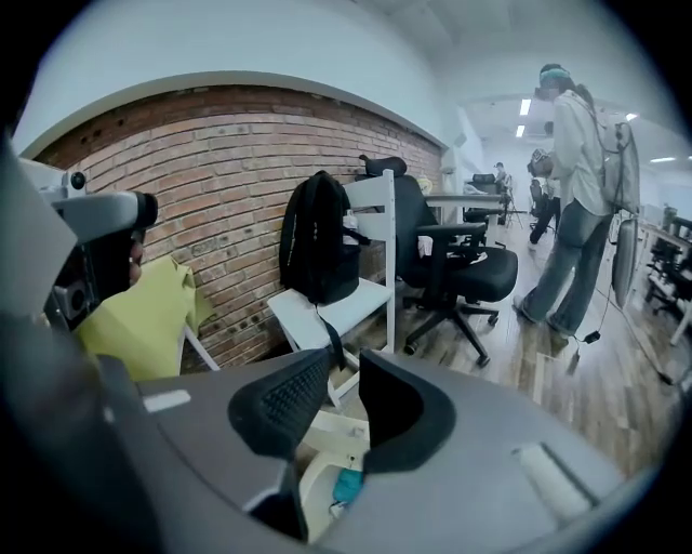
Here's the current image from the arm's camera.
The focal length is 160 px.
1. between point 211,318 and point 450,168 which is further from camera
point 450,168
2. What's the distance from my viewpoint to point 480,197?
around 75.4 centimetres
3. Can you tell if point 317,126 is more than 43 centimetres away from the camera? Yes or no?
yes
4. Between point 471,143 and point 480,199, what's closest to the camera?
point 480,199
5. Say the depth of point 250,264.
around 68.0 centimetres
